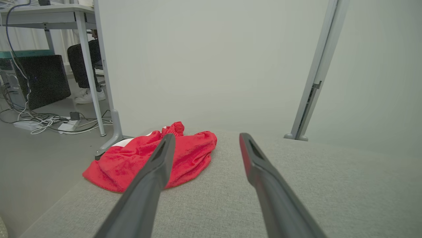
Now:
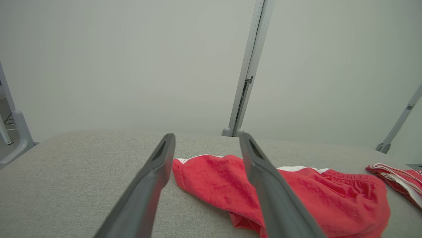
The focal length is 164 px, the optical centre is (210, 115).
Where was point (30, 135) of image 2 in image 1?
[121, 129]
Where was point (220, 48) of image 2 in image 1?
[287, 53]
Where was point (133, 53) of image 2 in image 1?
[206, 62]
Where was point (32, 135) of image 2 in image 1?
[122, 129]
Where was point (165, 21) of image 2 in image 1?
[235, 33]
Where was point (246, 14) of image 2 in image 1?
[315, 18]
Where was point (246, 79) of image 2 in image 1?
[314, 84]
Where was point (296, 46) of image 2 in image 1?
[374, 48]
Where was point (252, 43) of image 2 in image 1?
[322, 47]
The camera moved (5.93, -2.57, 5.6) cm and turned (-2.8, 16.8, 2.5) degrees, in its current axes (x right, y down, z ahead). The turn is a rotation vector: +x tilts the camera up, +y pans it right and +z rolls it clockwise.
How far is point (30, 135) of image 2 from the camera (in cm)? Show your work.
Match in image 1: (121, 129)
Lens distortion: too large to triangulate
Depth ≈ 71.0 cm
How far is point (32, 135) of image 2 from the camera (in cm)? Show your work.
Match in image 1: (122, 129)
Lens distortion: too large to triangulate
Depth ≈ 70.9 cm
